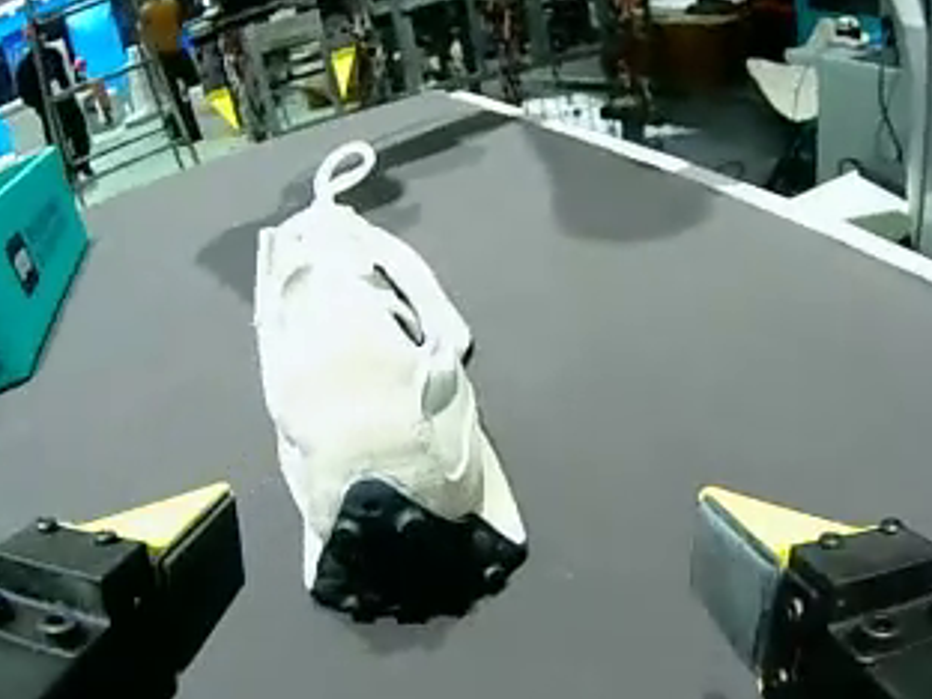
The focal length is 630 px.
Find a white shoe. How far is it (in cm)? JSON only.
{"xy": [413, 530], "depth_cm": 18.6}
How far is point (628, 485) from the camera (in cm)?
26.1
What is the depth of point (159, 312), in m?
0.49
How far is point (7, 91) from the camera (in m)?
3.74
